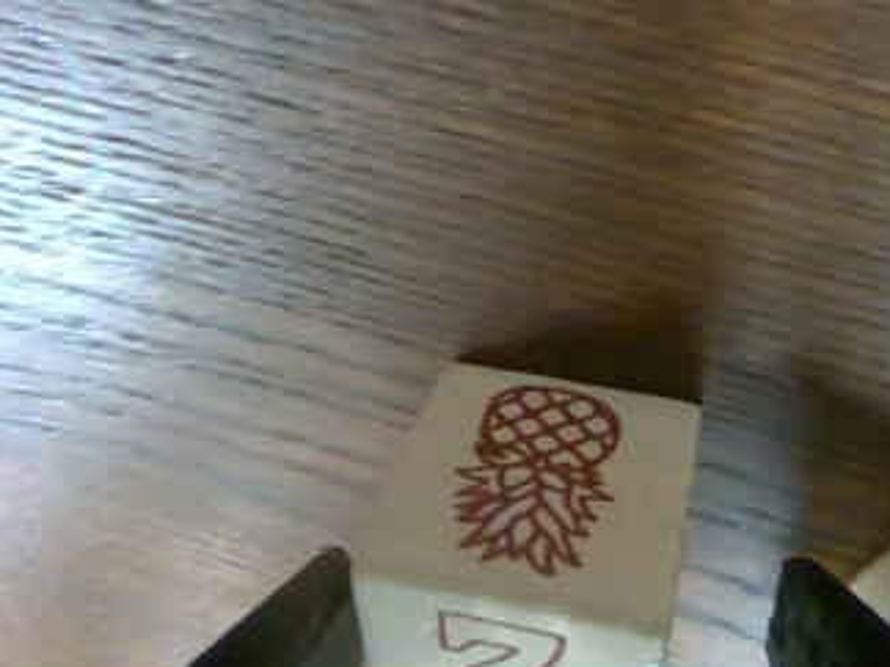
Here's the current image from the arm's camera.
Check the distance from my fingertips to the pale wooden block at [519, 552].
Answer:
The gap is 1.6 cm.
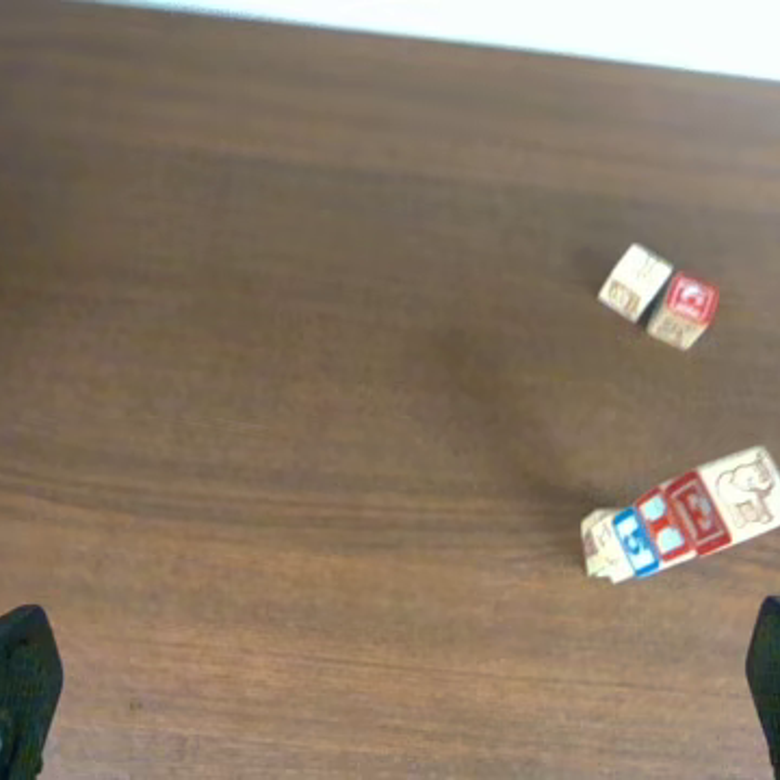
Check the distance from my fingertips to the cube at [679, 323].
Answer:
The gap is 40.1 cm.
